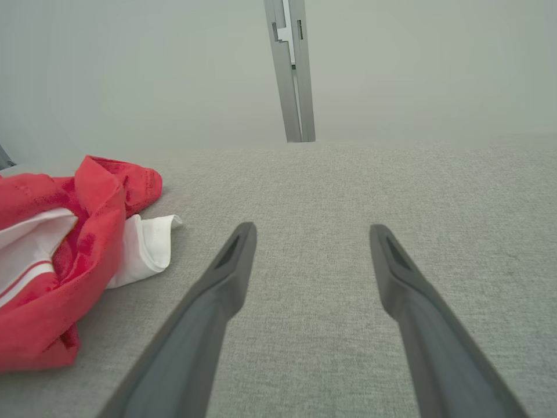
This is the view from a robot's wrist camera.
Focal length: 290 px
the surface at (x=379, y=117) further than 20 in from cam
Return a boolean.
True

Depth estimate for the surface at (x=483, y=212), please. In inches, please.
Around 9.0 in

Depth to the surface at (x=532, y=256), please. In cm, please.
Around 18.7 cm

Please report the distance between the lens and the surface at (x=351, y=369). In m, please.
Around 0.153 m

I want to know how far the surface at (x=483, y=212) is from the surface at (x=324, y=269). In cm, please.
Around 14.9 cm

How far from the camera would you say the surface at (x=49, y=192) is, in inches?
Around 8.4 in

